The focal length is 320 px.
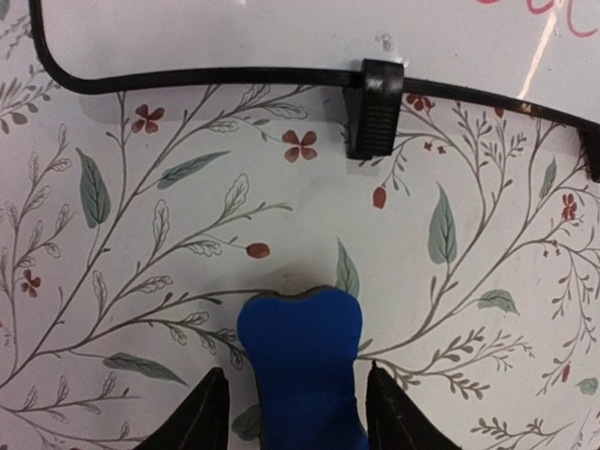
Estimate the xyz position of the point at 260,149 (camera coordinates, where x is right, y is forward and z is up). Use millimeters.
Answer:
(-14, 117, 27)

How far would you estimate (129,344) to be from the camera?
0.104 metres

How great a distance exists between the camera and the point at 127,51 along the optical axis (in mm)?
85

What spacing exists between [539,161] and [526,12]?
0.079 metres

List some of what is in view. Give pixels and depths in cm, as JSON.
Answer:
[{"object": "blue eraser", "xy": [300, 366], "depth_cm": 9.1}]

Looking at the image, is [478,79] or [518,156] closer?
[478,79]

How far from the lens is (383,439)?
0.070 metres

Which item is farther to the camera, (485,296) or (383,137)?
(485,296)

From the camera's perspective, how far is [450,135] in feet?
0.410

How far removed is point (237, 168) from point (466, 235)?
0.096 m

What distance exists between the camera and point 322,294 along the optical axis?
0.093m

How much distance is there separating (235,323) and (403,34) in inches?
4.49

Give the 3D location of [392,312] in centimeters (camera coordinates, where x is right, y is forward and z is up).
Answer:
(3.6, 11.4, -3.5)

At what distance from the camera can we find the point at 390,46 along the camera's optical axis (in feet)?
0.294

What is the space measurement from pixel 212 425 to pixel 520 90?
155 millimetres

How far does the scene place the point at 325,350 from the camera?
91 millimetres

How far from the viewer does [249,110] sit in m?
0.118
